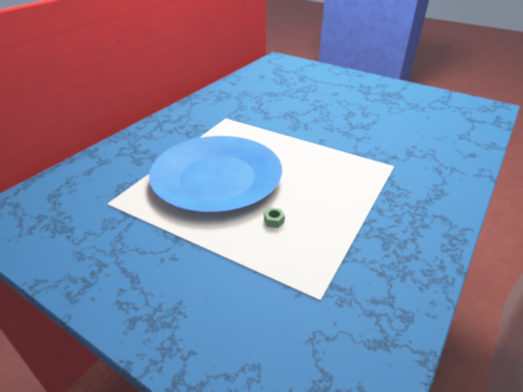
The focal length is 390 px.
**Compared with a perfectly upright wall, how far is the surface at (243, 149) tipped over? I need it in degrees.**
about 68°

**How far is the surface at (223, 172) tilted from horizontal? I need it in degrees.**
about 0°

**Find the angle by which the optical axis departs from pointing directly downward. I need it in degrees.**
about 51°

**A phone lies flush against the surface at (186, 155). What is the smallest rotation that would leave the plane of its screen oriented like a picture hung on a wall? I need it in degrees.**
about 69°

